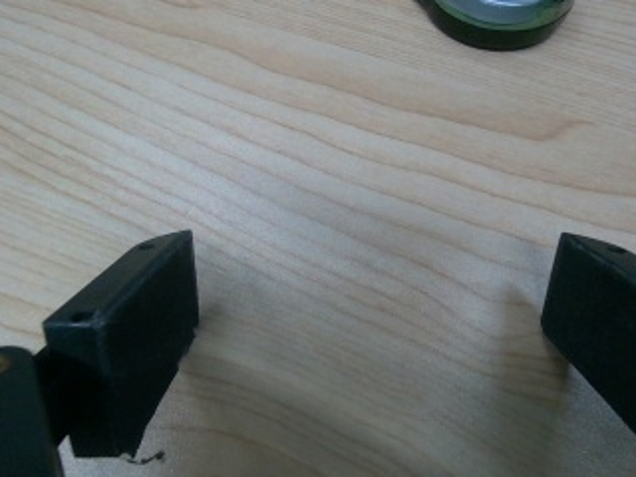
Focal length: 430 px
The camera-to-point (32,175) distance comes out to 12.5 centimeters.
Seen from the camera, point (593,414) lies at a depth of 9.8 centimeters.
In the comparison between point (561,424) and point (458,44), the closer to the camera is point (561,424).
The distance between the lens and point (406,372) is 10.3 centimeters.
